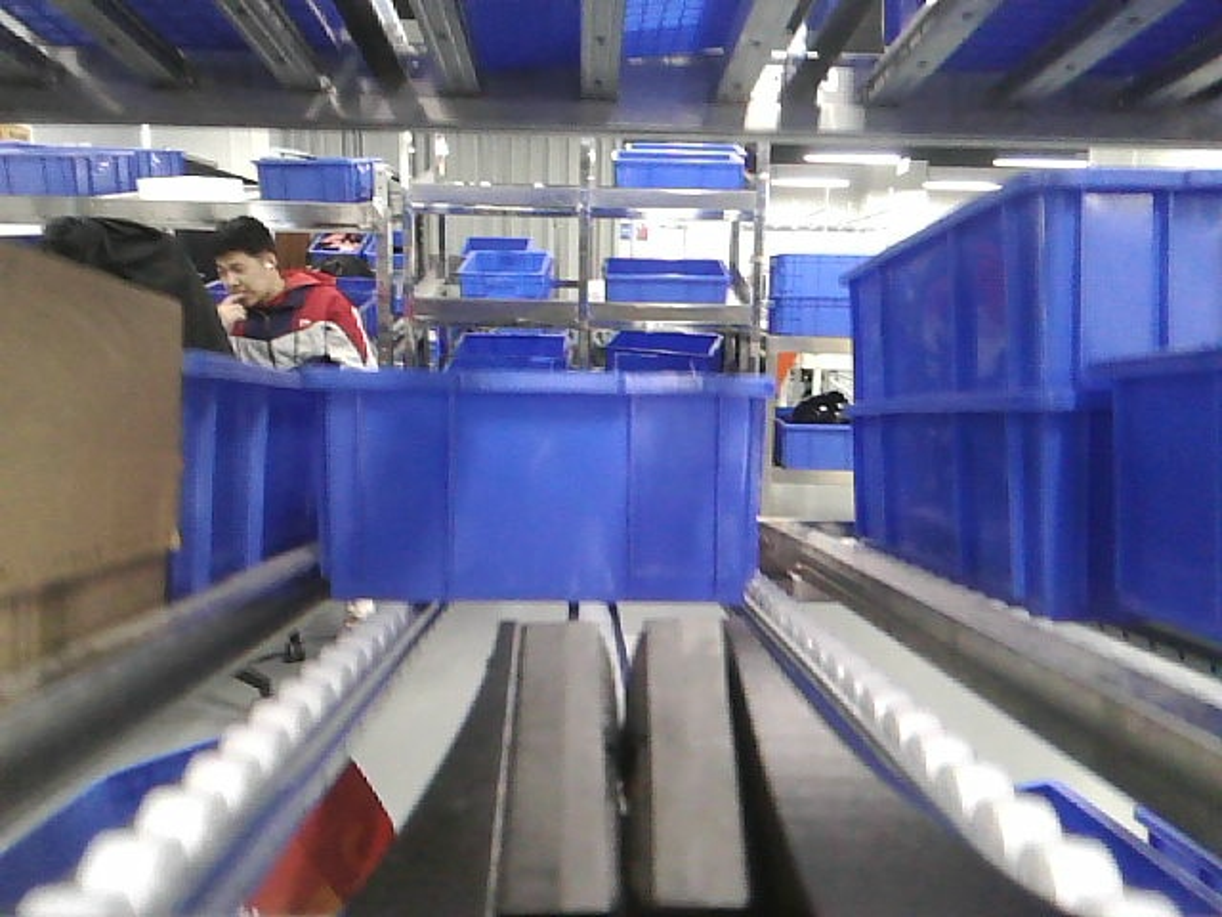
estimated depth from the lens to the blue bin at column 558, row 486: 714 mm
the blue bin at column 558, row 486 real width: 174 mm
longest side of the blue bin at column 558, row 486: 331 mm
